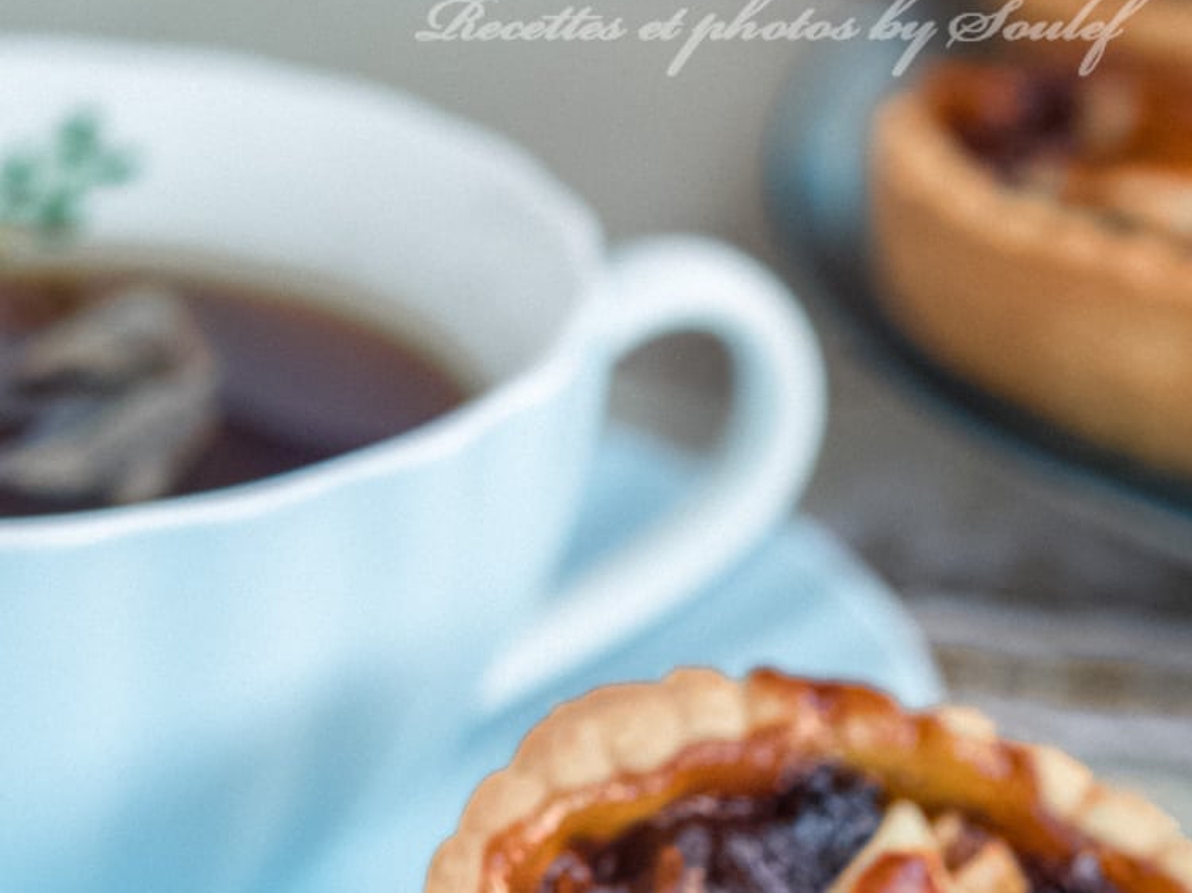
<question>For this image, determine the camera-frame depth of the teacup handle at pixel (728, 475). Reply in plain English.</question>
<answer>The camera's distance to the teacup handle at pixel (728, 475) comes out to 371 mm.</answer>
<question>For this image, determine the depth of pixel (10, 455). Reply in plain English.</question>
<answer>The camera's distance to pixel (10, 455) comes out to 338 mm.</answer>
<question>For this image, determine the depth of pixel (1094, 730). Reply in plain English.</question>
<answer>The camera's distance to pixel (1094, 730) comes out to 395 mm.</answer>
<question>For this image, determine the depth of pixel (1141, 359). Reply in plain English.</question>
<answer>The camera's distance to pixel (1141, 359) comes out to 423 mm.</answer>
